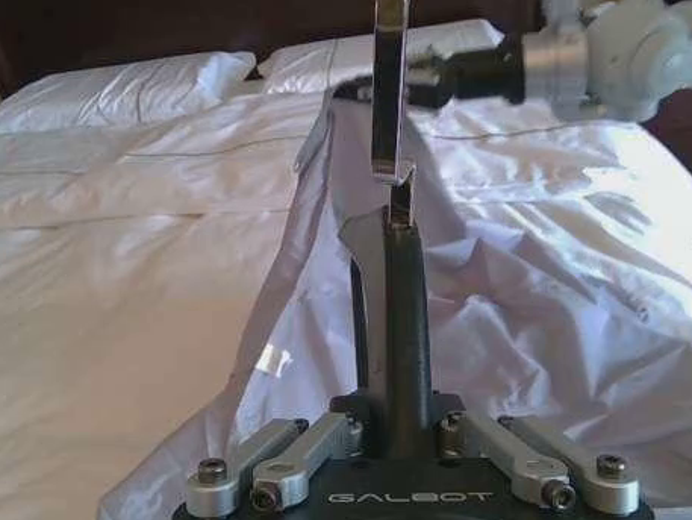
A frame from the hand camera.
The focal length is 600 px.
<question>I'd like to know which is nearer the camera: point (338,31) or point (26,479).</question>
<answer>point (26,479)</answer>
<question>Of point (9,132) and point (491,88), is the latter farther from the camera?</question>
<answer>no</answer>
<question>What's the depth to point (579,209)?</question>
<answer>95 cm</answer>
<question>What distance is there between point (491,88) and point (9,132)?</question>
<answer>164 cm</answer>
